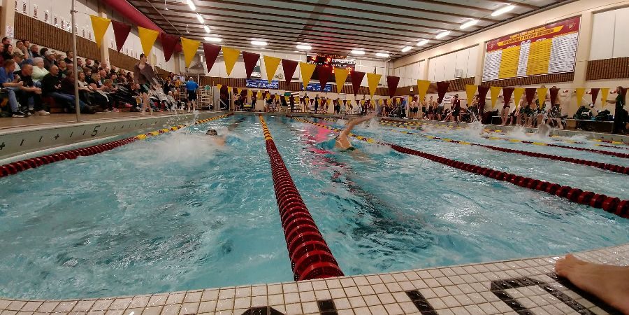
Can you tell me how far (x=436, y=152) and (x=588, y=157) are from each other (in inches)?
113

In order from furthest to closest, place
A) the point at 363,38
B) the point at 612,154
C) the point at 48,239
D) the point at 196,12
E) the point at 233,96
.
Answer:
the point at 233,96, the point at 363,38, the point at 196,12, the point at 612,154, the point at 48,239

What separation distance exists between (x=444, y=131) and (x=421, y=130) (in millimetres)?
785

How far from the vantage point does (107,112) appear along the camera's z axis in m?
8.41

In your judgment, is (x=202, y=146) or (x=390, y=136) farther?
(x=390, y=136)

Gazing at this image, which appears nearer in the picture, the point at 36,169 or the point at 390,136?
the point at 36,169

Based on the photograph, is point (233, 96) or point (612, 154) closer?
point (612, 154)

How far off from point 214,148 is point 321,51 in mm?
17375

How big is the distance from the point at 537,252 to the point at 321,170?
2.58 meters

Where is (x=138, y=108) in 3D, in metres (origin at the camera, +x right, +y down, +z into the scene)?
(-5.75, -1.59, 10.19)

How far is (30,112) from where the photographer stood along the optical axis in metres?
5.96

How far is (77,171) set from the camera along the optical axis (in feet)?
11.4

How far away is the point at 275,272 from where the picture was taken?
1679 mm

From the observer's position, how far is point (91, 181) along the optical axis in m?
3.20

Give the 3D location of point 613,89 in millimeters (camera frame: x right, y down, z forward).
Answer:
(10098, -2279, 10531)

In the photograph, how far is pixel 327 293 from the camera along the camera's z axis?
0.91m

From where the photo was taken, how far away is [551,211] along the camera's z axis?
9.07ft

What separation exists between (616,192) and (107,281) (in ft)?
15.9

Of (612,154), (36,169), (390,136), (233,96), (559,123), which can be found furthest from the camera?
(233,96)

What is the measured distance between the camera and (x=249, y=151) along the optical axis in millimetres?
5570

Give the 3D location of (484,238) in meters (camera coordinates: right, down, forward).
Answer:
(1.21, 0.57, 2.21)

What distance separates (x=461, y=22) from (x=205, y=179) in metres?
14.8

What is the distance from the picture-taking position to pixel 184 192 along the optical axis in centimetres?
303
